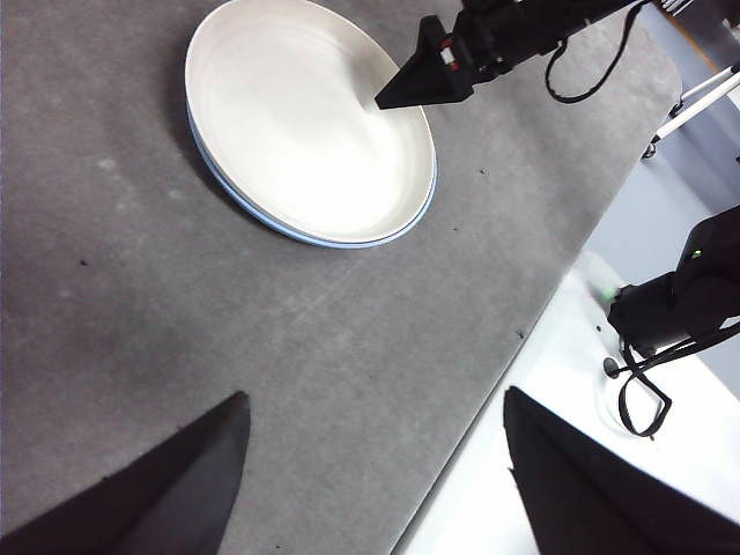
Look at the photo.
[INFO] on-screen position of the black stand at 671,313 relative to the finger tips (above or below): above
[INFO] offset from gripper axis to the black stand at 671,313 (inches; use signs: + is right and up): [10, -4]
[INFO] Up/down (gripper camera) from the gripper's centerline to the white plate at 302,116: up
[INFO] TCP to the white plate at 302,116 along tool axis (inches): 13
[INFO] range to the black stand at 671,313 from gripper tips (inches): 16
